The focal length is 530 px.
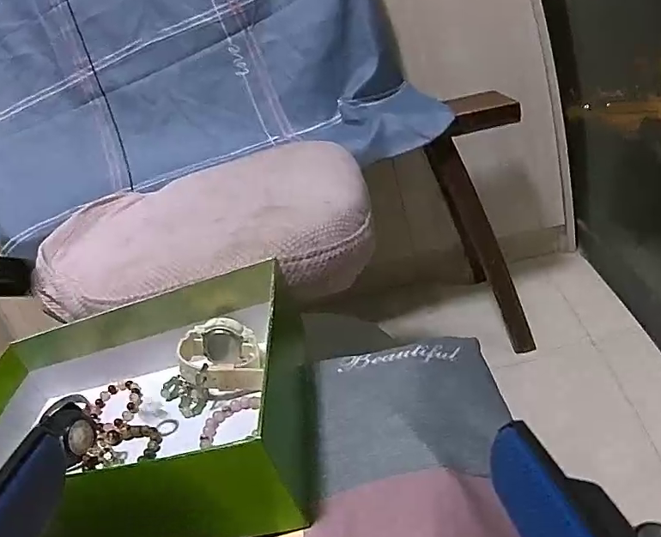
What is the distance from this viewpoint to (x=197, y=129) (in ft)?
3.341

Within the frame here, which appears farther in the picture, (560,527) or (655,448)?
(655,448)

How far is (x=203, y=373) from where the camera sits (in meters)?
0.373

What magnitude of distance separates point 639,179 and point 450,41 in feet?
1.545

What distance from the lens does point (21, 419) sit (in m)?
0.409

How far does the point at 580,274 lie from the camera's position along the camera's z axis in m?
1.135

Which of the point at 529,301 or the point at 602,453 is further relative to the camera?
the point at 529,301

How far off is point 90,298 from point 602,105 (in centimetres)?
97.9

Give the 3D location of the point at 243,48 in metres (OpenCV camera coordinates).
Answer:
(-0.167, -0.442, 0.984)

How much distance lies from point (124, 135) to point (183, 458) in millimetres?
927

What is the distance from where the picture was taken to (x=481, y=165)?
3.714 ft

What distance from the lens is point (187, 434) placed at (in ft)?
1.185

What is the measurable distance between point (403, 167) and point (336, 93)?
0.239 meters

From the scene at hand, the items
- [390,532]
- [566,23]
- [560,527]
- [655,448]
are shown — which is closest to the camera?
[560,527]

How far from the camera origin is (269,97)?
3.322 ft

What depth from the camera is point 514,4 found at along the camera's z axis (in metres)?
0.970

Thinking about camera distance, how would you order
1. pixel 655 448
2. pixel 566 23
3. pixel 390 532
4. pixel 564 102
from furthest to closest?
pixel 564 102 → pixel 566 23 → pixel 655 448 → pixel 390 532

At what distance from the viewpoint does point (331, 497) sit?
273 mm

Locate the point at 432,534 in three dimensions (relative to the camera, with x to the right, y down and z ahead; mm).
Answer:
(52, 129, 232)

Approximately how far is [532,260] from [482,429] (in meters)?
1.024

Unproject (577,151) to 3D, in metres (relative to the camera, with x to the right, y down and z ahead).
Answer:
(0.578, -0.272, 1.117)

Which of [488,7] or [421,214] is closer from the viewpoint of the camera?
[488,7]

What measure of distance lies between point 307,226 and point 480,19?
0.789 metres
